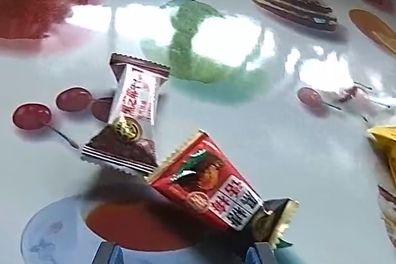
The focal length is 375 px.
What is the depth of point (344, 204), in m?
0.197
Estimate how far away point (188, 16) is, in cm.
26.0
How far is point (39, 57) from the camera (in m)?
0.208
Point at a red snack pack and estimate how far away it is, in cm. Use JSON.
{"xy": [212, 190], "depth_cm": 16.7}
